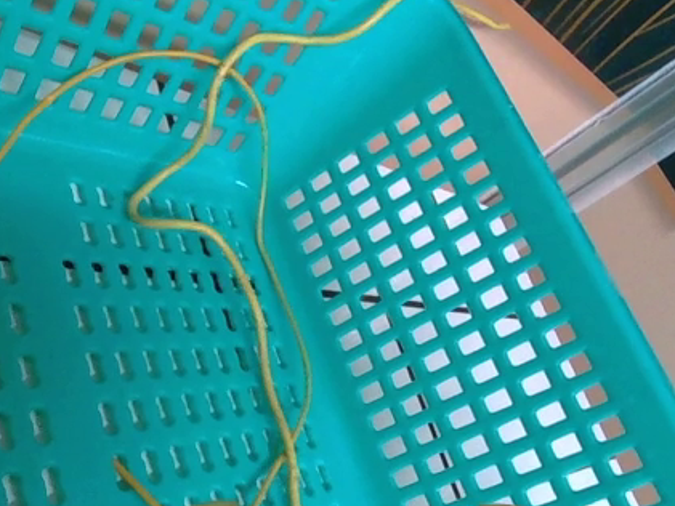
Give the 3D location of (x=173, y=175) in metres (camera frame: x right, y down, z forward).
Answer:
(-0.062, -0.029, 0.243)

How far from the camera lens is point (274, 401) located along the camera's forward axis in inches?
8.39

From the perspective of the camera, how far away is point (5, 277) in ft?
0.582

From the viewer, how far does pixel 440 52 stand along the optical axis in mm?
246

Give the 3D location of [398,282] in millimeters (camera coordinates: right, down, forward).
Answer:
(23, 12, 242)

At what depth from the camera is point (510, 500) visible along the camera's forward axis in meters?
0.208

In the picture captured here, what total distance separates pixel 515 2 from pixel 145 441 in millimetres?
281

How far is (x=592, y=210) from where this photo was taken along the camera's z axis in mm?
494

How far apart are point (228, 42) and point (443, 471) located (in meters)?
0.167

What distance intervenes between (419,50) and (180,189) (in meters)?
0.105

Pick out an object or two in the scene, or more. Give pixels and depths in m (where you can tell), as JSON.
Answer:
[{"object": "yellow-orange cable", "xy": [255, 305]}, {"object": "teal basket", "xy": [480, 332], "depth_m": 0.222}]

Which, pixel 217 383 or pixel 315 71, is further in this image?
pixel 315 71

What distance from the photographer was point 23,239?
18.6 cm

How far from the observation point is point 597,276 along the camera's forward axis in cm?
20.9

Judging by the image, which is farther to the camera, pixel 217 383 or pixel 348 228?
pixel 348 228

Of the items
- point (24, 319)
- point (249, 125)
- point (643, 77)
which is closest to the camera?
point (24, 319)

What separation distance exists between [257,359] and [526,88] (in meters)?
0.273

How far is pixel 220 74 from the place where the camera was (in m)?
0.223
